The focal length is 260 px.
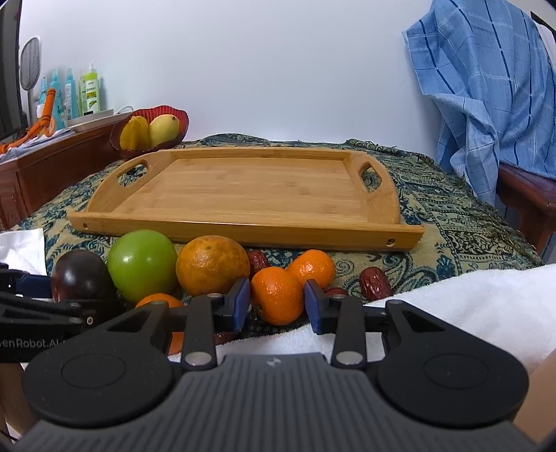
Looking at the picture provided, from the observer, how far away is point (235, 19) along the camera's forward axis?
603mm

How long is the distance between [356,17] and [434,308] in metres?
0.79

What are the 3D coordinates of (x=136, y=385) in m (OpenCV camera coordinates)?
(-0.030, 0.036, 0.042)

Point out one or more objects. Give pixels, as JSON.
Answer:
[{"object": "wooden sideboard", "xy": [52, 163]}]

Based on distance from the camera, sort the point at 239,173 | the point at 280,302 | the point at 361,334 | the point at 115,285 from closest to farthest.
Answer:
the point at 361,334
the point at 280,302
the point at 115,285
the point at 239,173

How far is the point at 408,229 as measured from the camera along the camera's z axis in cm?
20.4

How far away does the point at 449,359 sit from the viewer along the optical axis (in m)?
0.05

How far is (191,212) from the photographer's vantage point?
26.9 cm

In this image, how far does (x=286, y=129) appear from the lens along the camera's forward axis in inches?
29.60

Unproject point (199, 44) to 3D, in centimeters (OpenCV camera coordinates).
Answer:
(-23.6, -55.5, 64.8)

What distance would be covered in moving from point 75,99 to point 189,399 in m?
0.93

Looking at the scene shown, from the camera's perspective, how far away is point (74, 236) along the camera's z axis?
0.24 metres

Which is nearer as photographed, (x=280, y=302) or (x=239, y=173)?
(x=280, y=302)

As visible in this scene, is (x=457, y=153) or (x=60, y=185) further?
(x=457, y=153)

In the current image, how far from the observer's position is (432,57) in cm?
54.3

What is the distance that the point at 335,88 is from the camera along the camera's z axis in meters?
0.68

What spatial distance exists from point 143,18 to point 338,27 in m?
0.66

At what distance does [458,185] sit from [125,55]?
1069mm
